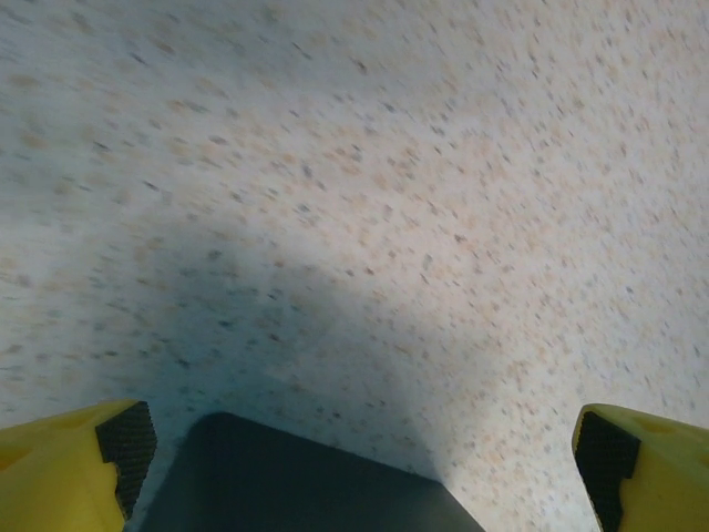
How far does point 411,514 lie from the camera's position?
0.495ft

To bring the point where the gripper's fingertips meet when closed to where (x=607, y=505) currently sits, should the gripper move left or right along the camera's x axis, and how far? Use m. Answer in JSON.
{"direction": "right", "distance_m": 0.047}

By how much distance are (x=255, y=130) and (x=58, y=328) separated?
0.309 ft

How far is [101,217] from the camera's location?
14.2cm

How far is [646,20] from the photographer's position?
0.214 metres

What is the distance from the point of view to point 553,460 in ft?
0.725

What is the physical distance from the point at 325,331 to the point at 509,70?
5.48 inches

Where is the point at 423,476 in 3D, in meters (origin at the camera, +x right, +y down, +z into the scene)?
(0.031, 0.095, 0.195)

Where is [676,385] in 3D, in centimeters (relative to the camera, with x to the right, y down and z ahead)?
(18.7, 7.0, 24.8)

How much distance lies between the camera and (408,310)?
184 millimetres

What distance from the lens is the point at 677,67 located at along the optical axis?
0.224m

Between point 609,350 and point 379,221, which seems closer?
point 379,221

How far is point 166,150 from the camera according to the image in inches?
5.77

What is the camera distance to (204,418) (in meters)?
0.159

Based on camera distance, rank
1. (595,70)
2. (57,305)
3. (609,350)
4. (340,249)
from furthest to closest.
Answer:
(609,350) → (595,70) → (340,249) → (57,305)

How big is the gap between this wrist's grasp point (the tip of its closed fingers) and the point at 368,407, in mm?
92

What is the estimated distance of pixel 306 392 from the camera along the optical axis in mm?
172

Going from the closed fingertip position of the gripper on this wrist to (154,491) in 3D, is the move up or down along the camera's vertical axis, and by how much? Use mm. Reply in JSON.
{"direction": "down", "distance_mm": 48}

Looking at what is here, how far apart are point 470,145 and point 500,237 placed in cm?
4.4

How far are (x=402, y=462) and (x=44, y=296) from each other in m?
0.153

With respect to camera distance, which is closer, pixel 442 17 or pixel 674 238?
pixel 442 17

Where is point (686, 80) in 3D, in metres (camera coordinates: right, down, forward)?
(0.177, -0.098, 0.227)

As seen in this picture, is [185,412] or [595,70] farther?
[595,70]

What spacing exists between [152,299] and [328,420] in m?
0.083

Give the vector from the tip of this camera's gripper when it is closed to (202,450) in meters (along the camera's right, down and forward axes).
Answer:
(-0.050, 0.024, 0.043)

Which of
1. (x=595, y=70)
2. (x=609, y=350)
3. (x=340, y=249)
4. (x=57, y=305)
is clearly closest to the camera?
(x=57, y=305)
